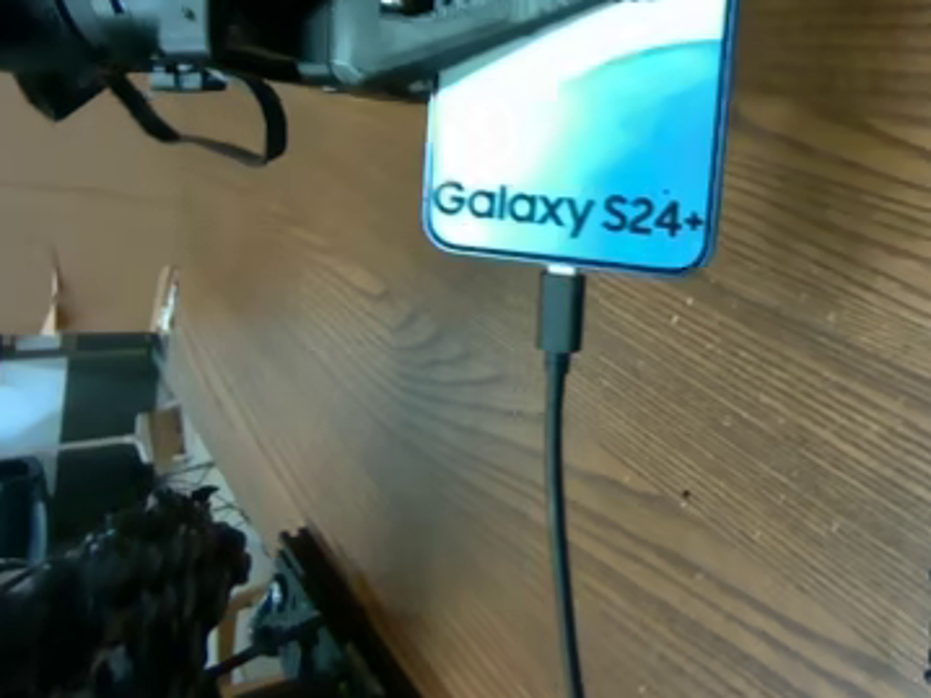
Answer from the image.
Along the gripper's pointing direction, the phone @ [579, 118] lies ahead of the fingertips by 0.121 meters.
